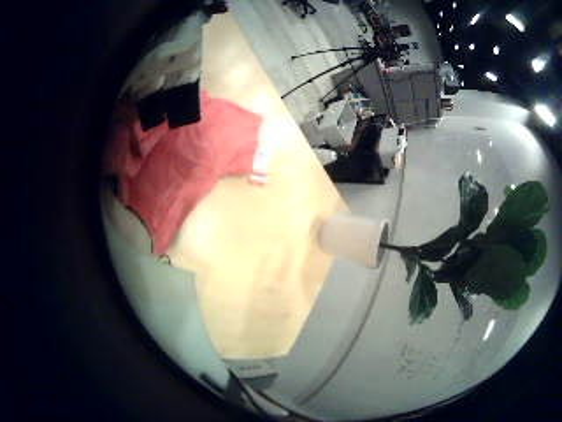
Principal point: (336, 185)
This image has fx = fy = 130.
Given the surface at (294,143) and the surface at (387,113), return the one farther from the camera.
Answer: The surface at (387,113) is more distant.
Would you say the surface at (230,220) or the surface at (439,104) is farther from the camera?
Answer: The surface at (439,104) is further.
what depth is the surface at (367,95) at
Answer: It's about 5.4 feet away.
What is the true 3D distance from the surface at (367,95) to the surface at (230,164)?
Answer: Best guess: 6.6 feet.
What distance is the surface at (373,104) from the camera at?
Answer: It's about 5.7 feet away.
